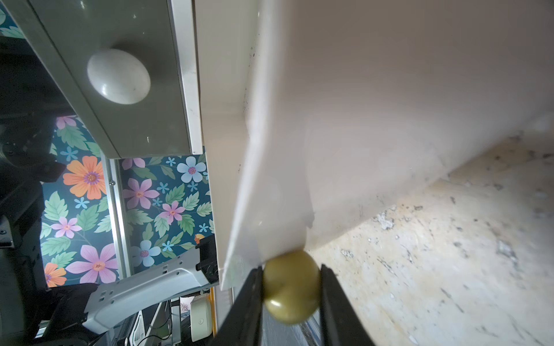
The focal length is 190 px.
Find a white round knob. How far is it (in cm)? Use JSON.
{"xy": [118, 75], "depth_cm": 11.2}
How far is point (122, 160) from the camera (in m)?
0.60
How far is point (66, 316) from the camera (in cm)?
32.2
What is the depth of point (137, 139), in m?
0.17
